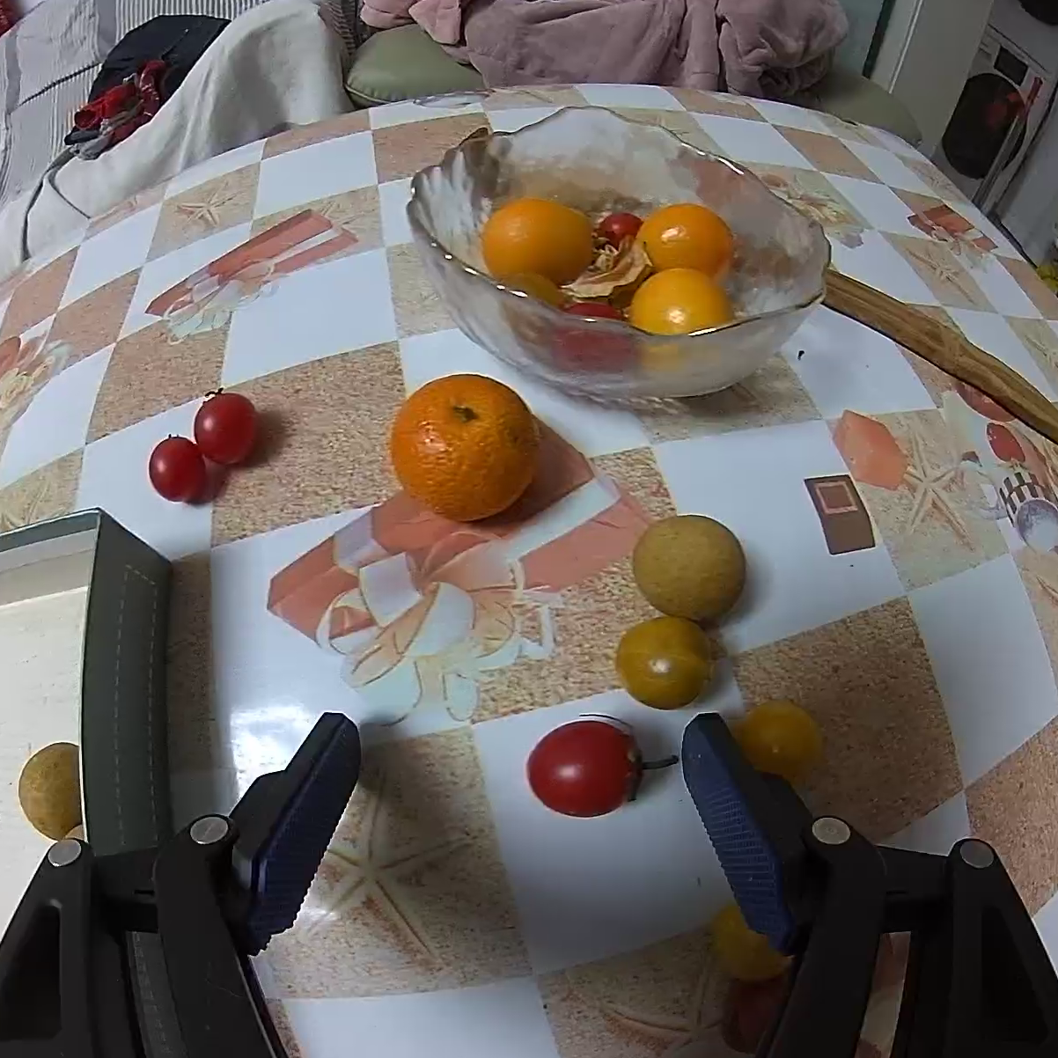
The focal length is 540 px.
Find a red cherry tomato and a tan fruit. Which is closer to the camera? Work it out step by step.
Red cherry tomato: at (224, 430), depth: about 13.9 cm
Tan fruit: at (688, 562), depth: about 11.5 cm
Depths: 11.5 < 13.9
Answer: tan fruit
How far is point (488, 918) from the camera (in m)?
0.108
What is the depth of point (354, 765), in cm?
11.0
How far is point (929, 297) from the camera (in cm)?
19.0
